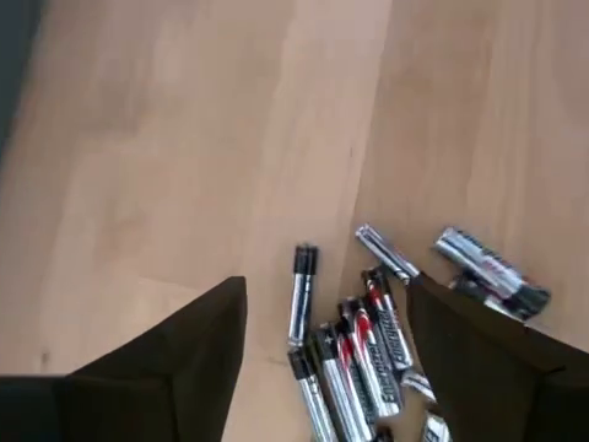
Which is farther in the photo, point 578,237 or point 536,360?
point 578,237

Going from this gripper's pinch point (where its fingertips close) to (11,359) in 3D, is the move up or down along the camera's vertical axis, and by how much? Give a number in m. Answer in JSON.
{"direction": "down", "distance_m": 0.047}

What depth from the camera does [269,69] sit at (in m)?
0.18

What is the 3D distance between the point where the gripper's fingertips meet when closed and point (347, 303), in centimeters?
6.3

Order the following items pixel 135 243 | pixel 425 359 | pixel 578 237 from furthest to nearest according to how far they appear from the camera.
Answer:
pixel 135 243 > pixel 578 237 > pixel 425 359

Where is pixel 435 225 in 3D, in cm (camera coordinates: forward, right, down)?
(17.0, 6.0, 0.2)

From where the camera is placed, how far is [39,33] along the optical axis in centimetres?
20.1

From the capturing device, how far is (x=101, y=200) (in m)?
0.19

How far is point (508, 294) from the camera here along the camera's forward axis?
155 millimetres

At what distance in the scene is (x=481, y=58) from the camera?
172 mm

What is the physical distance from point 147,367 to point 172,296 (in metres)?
0.13

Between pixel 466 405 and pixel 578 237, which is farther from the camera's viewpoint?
pixel 578 237

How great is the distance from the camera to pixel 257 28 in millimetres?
186

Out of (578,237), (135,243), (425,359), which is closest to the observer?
(425,359)

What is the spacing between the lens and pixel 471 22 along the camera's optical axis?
17.3cm

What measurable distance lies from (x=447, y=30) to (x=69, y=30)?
0.18m

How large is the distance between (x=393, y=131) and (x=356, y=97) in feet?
0.07

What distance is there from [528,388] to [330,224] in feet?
0.39

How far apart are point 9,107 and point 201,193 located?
0.347 feet

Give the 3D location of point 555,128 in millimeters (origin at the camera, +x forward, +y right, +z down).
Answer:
(166, 110, -39)

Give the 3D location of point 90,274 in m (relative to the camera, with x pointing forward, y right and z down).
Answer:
(0.189, -0.097, 0.025)

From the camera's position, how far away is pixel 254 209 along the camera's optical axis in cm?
18.1

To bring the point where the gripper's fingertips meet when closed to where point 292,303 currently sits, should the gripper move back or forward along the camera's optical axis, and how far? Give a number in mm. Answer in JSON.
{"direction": "forward", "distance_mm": 65}

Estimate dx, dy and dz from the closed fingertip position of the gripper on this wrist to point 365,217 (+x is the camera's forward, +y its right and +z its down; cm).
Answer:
(6.5, 2.0, -2.2)

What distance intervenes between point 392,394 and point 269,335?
57mm

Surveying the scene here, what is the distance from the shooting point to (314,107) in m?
0.18

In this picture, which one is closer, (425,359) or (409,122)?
(425,359)
